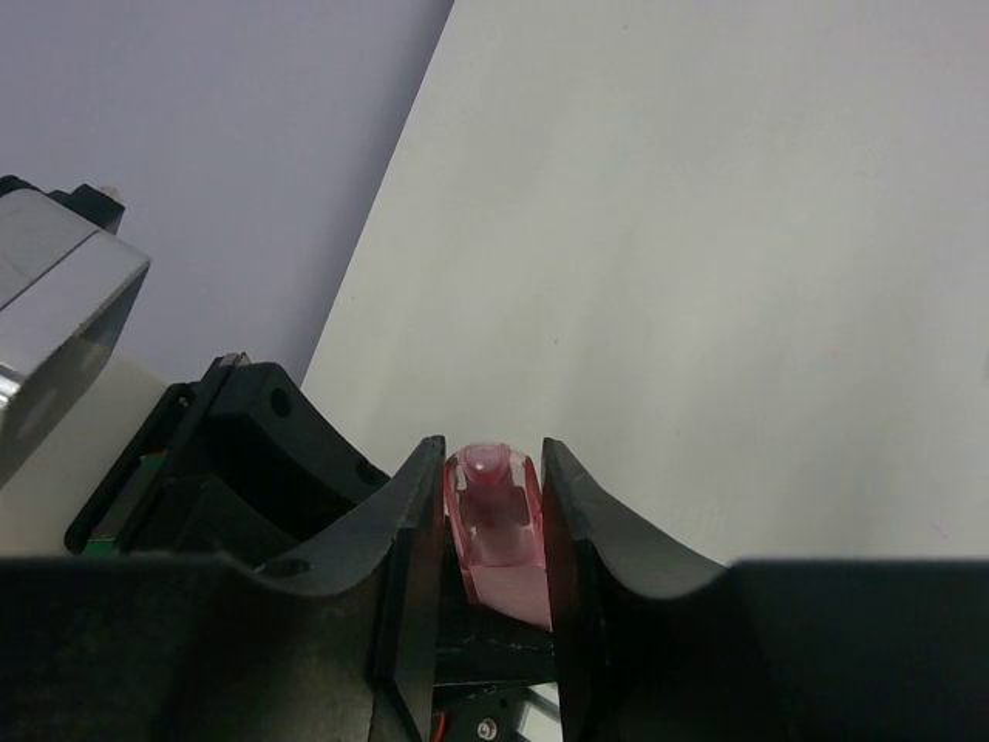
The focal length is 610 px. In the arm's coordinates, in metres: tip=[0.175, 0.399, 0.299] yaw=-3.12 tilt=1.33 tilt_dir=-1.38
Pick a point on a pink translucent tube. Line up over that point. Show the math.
Pink translucent tube: pixel (492, 495)
Spot straight below the gripper: (765, 559)
Gap right in the picture ≈ 0.006 m, ignoring height (the point only appears left of the landing spot because of the viewpoint)
Gap up in the picture ≈ -0.011 m, ignoring height (the point only appears above the landing spot because of the viewpoint)
Picture right, in the arm's axes = (cos(yaw), sin(yaw)) = (cos(-3.12), sin(-3.12)) = (-1.000, -0.022)
Picture up, in the arm's axes = (-sin(yaw), cos(yaw)) = (0.022, -1.000)
Move = gap right × picture right + gap up × picture up = 0.006 × (-1.000, -0.022) + (-0.011) × (0.022, -1.000) = (-0.006, 0.011) m
Target = tip + move = (0.175, 0.399) + (-0.006, 0.011) = (0.169, 0.410) m
Length of the move = √((-0.006)² + 0.011²) = 0.013 m
Lined up to begin with (within 0.02 m)? 0.013 < 0.02, so yes
